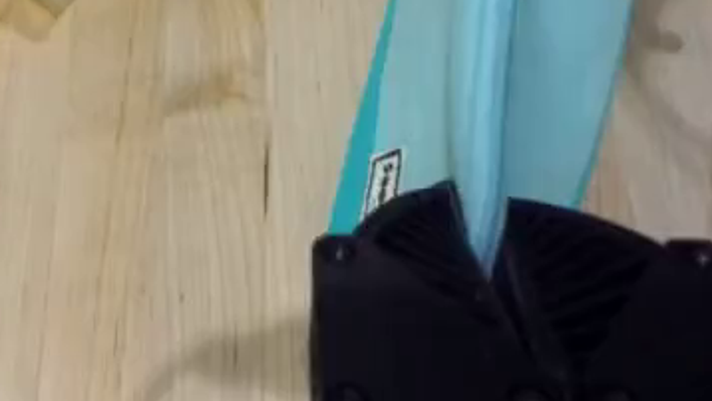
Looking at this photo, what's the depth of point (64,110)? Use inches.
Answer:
Close to 12.3 inches.
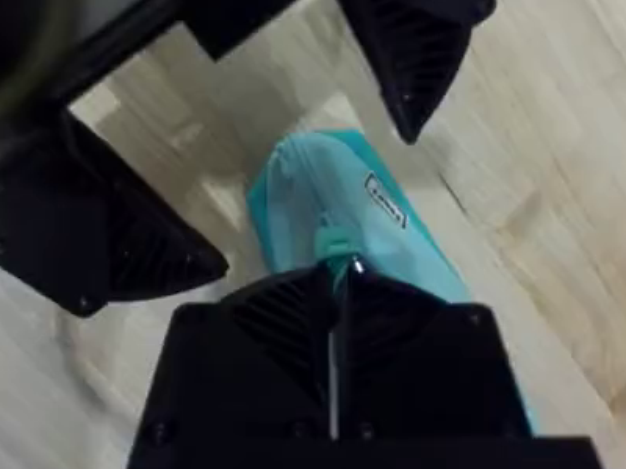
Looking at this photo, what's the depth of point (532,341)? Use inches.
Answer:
Close to 14.5 inches.
